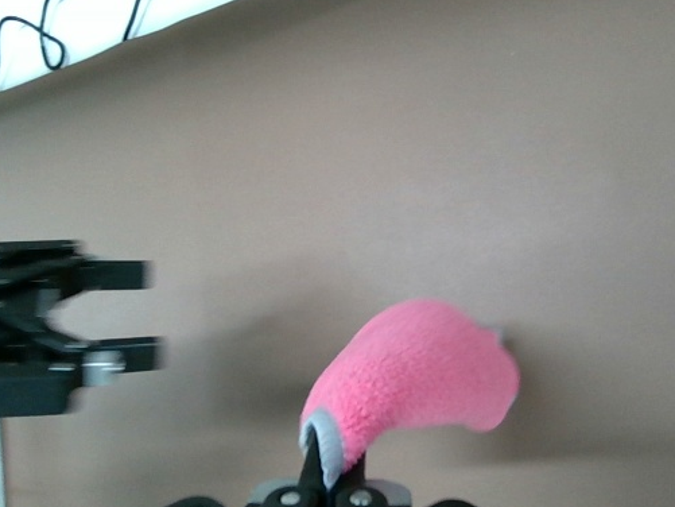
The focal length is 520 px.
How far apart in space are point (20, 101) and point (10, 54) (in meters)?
0.082

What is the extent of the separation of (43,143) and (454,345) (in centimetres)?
77.9

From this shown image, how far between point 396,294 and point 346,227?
0.091 meters

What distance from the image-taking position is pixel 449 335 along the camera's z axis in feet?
0.561

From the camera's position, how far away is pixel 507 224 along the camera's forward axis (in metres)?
0.489

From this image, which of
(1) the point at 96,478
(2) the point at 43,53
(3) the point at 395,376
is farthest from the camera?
(2) the point at 43,53

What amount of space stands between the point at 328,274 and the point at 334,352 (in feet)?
0.274

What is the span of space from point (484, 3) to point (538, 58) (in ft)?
0.273

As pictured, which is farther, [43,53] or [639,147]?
[43,53]

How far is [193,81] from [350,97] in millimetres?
221

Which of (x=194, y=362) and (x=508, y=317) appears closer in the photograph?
(x=508, y=317)

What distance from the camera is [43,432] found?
0.721 meters

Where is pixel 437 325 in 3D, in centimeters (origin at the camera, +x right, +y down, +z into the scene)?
(3.3, 2.4, 17.2)

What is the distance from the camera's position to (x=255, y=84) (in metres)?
0.629

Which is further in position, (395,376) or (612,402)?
(612,402)

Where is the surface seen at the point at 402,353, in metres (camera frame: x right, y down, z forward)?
(0.020, 0.031, 0.160)

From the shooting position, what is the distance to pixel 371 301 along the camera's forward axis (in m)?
0.540

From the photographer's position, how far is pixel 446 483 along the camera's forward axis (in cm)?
48.8

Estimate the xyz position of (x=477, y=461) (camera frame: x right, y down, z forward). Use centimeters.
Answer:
(13.3, 19.7, 47.7)

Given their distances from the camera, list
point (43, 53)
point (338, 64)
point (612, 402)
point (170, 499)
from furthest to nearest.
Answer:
point (43, 53) → point (170, 499) → point (338, 64) → point (612, 402)

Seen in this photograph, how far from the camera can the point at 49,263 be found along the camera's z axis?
416 mm

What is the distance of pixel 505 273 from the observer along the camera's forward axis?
0.485 meters

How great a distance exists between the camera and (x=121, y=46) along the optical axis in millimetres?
729
